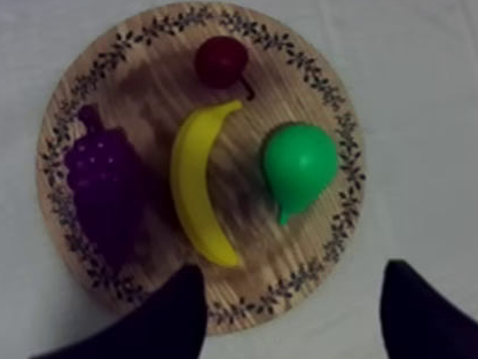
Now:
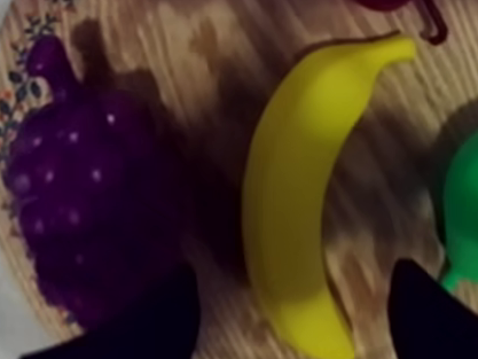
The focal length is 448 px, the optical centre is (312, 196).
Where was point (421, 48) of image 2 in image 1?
[245, 103]
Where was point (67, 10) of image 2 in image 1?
[82, 99]
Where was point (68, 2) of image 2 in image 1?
[82, 95]
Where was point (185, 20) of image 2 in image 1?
[136, 103]
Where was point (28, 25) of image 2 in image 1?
[62, 105]
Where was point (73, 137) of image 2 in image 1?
[100, 145]
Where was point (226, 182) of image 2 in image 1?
[161, 177]
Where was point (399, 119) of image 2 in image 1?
[240, 139]
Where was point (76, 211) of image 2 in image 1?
[102, 174]
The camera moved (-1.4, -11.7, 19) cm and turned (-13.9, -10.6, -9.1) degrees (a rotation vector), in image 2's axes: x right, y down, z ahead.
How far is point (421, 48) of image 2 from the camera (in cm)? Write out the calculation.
Match in image 1: (245, 103)
Lens distortion: too large to triangulate
Estimated depth: about 18.4 cm
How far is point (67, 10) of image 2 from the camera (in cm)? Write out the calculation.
Match in image 1: (82, 99)
Lens distortion: too large to triangulate
Estimated depth: about 15.0 cm
